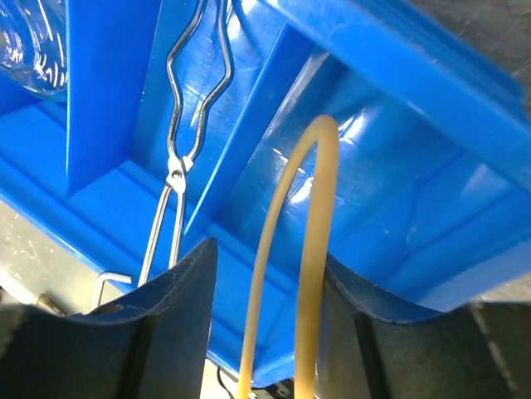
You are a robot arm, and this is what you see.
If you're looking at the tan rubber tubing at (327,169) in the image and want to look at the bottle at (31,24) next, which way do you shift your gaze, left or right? left
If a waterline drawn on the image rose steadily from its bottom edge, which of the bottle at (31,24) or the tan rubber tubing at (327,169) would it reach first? the tan rubber tubing
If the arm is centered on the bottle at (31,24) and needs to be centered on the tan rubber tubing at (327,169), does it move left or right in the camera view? right
